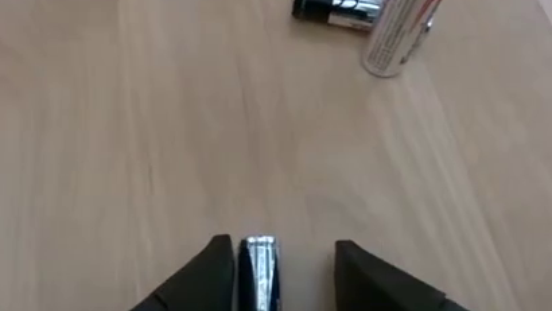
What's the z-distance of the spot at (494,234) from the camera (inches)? 3.5
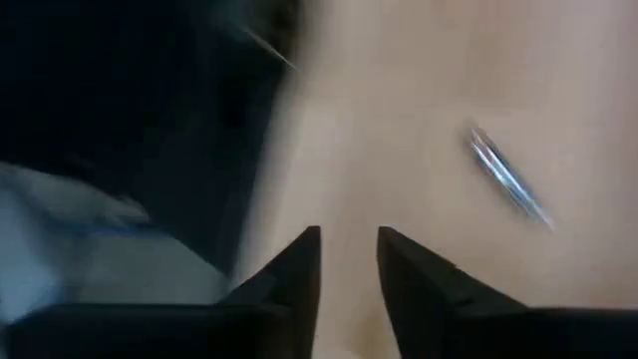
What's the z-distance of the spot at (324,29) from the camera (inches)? 7.9
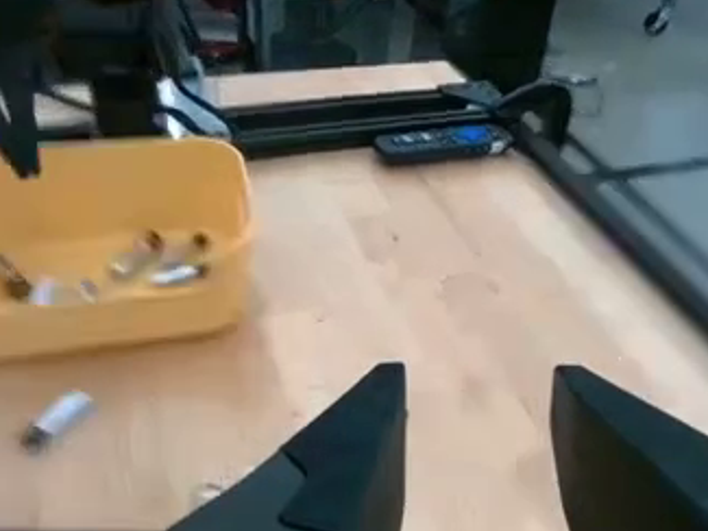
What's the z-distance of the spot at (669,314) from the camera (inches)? 20.1
